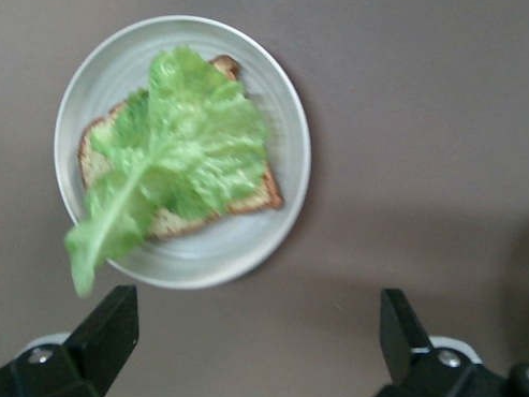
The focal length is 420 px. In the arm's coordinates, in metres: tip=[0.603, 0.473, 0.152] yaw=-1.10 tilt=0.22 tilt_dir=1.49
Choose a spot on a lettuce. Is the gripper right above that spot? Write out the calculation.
Lettuce: at (184, 145)
Spot straight below the gripper: (311, 225)
Error right in the picture ≈ -0.079 m
Error up in the picture ≈ 0.061 m
Picture right, in the arm's axes = (cos(yaw), sin(yaw)) = (cos(-1.10), sin(-1.10)) = (0.454, -0.891)
Picture up, in the arm's axes = (-sin(yaw), cos(yaw)) = (0.891, 0.454)
Move = error right × picture right + error up × picture up = -0.079 × (0.454, -0.891) + 0.061 × (0.891, 0.454) = (0.018, 0.098) m
New position = tip + move = (0.603, 0.473) + (0.018, 0.098) = (0.621, 0.571) m
Length of the move = √(0.018² + 0.098²) = 0.100 m
Lined up (within 0.02 m)? 0.100 ≥ 0.02, so no
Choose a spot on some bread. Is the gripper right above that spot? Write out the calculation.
Bread: at (166, 225)
Spot straight below the gripper: (311, 225)
Error right in the picture ≈ -0.104 m
Error up in the picture ≈ 0.003 m
Picture right, in the arm's axes = (cos(yaw), sin(yaw)) = (cos(-1.10), sin(-1.10)) = (0.454, -0.891)
Picture up, in the arm's axes = (-sin(yaw), cos(yaw)) = (0.891, 0.454)
Move = error right × picture right + error up × picture up = -0.104 × (0.454, -0.891) + 0.003 × (0.891, 0.454) = (-0.045, 0.094) m
New position = tip + move = (0.603, 0.473) + (-0.045, 0.094) = (0.558, 0.567) m
Length of the move = √((-0.045)² + 0.094²) = 0.104 m
Lined up (within 0.02 m)? 0.104 ≥ 0.02, so no
